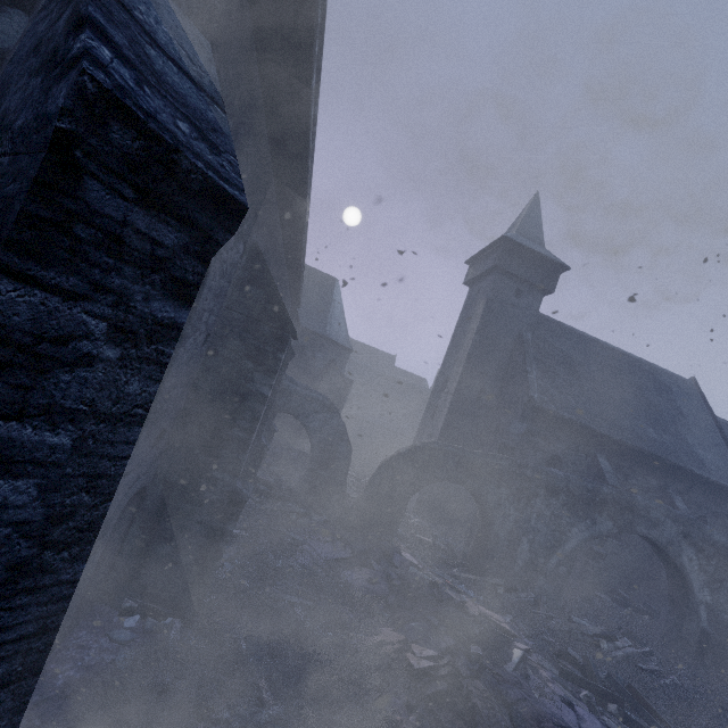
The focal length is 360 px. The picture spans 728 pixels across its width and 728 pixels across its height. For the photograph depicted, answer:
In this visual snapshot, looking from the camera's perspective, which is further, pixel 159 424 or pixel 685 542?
pixel 685 542

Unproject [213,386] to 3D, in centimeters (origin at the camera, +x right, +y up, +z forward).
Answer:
(-250, -37, 603)

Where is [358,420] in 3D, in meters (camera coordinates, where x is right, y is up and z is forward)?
(-0.54, -5.93, 38.31)

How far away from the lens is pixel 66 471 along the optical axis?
1380 mm

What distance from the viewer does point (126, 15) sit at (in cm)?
154

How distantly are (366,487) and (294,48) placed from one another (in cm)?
1130

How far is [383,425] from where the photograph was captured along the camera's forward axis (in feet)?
127

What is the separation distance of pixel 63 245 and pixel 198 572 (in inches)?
245

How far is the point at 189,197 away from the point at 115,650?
20.9ft

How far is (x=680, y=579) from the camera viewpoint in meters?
13.0

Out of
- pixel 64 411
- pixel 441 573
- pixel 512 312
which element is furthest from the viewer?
pixel 512 312

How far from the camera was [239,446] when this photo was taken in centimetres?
607

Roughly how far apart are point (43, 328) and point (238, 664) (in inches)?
223

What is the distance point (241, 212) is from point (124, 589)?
263 inches

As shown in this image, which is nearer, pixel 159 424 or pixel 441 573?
pixel 159 424

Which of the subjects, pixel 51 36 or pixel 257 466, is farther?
pixel 257 466

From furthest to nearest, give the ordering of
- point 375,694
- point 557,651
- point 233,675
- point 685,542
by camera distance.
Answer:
1. point 685,542
2. point 557,651
3. point 375,694
4. point 233,675

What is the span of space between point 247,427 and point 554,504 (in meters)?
11.4

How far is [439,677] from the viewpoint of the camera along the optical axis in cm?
595

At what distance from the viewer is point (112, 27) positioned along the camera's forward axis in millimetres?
1379

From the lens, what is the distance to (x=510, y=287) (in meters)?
19.9

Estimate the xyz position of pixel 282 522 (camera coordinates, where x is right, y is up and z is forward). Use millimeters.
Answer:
(-2311, -4509, 10344)

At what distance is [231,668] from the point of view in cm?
493
